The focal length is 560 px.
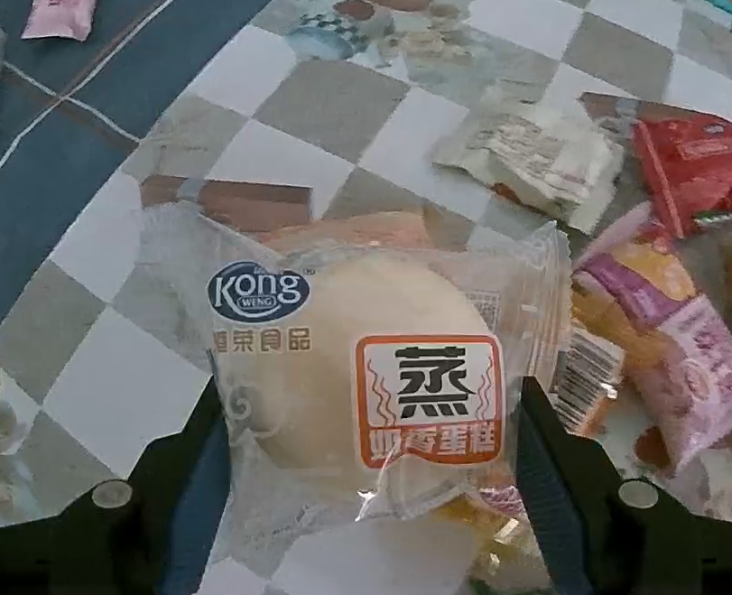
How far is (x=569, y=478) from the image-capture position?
8.1 cm

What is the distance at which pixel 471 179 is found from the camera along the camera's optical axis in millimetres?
260

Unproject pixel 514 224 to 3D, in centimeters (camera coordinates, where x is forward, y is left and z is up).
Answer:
(25.0, -6.9, 3.3)

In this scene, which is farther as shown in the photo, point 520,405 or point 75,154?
point 75,154

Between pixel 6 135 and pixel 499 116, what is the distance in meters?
0.294

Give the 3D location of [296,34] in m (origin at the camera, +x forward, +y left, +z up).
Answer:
(0.301, 0.042, 0.154)

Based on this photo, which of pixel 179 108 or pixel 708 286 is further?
pixel 179 108

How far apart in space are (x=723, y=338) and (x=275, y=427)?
188 millimetres

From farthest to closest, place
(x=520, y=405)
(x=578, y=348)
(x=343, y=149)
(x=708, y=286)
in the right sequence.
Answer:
1. (x=343, y=149)
2. (x=708, y=286)
3. (x=578, y=348)
4. (x=520, y=405)

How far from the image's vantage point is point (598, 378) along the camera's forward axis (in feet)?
0.581

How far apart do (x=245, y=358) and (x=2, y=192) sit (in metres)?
0.264

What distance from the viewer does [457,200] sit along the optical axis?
0.256m

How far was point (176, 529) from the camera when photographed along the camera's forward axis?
0.073m

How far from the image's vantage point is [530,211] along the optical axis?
252 millimetres

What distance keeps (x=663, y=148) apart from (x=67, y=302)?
29.7cm

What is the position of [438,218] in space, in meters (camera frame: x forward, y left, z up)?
(0.252, -0.033, 0.036)

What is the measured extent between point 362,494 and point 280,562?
0.131 m

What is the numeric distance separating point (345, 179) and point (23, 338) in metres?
0.180

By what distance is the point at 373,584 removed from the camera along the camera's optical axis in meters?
0.198

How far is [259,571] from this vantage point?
0.658ft

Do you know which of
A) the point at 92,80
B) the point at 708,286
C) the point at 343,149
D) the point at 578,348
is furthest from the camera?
the point at 92,80

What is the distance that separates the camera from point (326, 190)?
261 millimetres
